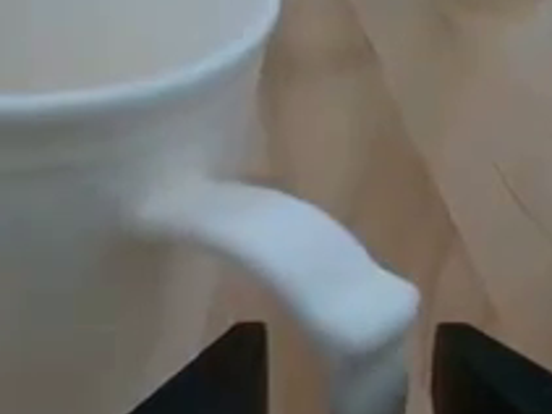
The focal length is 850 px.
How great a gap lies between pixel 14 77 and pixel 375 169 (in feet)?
0.43

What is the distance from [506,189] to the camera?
266 mm

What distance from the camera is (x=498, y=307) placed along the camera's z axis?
0.716 ft

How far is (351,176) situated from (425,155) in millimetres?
32

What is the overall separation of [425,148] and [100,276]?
0.19 meters

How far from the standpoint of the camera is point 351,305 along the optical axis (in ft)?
0.29

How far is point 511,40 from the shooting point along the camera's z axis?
14.31 inches

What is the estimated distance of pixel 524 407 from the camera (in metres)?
0.08

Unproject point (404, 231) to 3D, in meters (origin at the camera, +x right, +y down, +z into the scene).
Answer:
(0.036, 0.007, 0.237)

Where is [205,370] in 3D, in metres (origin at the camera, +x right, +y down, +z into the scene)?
(-0.007, 0.017, 0.088)

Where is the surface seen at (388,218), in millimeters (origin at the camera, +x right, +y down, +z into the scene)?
(32, 3, 241)

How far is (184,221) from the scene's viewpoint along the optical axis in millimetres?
100

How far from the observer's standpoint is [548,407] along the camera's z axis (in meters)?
0.08

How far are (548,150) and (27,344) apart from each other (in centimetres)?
22.7

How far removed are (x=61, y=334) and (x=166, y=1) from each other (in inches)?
2.45

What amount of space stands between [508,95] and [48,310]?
0.827 feet

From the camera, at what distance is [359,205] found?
0.24 m

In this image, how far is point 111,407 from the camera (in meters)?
0.12
